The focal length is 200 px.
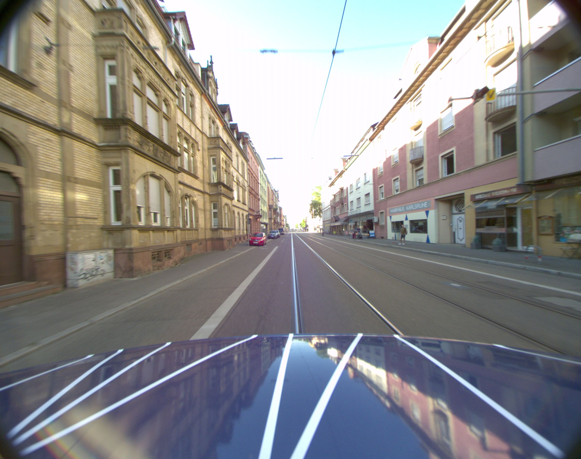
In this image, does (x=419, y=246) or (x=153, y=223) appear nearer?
(x=153, y=223)

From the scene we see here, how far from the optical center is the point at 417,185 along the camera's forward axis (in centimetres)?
1861

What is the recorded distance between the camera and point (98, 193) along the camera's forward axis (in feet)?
23.0

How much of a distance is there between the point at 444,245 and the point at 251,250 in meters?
15.2

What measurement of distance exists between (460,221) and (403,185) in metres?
6.91

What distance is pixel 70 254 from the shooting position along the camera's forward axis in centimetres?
605

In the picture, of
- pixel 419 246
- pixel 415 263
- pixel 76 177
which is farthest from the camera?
pixel 419 246

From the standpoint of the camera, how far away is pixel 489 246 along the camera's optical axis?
38.1ft

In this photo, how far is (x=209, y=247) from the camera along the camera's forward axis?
16.0 m

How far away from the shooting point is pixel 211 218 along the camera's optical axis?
16.5 metres

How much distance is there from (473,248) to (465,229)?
8.51 feet

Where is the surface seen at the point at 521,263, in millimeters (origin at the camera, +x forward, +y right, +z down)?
(8335, 9395, 1271)

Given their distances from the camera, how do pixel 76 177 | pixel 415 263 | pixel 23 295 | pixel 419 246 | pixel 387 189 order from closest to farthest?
pixel 23 295 < pixel 76 177 < pixel 415 263 < pixel 419 246 < pixel 387 189

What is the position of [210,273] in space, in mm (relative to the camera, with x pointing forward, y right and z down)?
(8882, -3536, 1792)

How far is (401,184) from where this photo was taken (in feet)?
67.6

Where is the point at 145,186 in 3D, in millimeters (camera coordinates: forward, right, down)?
(8019, -5748, -1768)

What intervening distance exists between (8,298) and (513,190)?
1859 cm

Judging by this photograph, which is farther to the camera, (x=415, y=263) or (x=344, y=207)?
(x=344, y=207)

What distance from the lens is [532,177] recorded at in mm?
8804

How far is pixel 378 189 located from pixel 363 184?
17.9 ft

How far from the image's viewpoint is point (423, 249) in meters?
13.9

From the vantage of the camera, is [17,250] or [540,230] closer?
[17,250]

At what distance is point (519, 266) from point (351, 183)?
31941 millimetres
